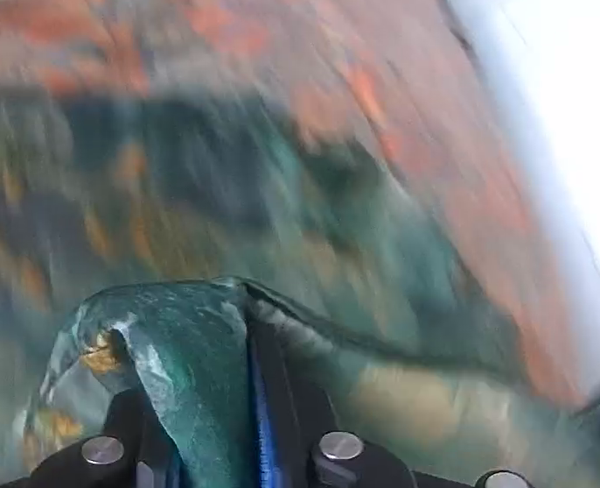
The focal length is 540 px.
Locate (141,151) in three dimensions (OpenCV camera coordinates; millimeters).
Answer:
(-107, -63, 350)

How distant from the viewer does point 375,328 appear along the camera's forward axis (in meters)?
0.44

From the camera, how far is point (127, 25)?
0.40 metres

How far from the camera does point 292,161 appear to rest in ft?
1.56

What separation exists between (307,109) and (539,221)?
611 millimetres

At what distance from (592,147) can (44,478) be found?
6.894 ft

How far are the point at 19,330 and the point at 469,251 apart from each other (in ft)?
1.85

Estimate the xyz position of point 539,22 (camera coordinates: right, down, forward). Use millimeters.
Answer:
(1099, -941, 2084)

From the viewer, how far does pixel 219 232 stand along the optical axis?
0.36m

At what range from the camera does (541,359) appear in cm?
70.6

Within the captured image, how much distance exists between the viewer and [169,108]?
15.12 inches

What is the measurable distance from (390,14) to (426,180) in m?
0.51

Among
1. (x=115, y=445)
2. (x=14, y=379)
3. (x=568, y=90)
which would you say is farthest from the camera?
(x=568, y=90)

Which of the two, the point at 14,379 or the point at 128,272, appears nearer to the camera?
the point at 14,379

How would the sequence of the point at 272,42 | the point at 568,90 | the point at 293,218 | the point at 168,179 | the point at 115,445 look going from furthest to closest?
1. the point at 568,90
2. the point at 272,42
3. the point at 293,218
4. the point at 168,179
5. the point at 115,445

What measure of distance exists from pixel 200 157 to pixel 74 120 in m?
0.10

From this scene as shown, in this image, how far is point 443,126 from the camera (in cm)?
83.4

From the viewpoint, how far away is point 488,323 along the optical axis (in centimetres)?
59.5

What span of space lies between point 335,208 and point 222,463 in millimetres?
404

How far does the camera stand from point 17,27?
1.042 ft

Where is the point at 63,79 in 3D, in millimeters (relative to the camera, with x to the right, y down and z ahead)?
(-161, -113, 332)

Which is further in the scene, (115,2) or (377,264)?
(377,264)

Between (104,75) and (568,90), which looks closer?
(104,75)
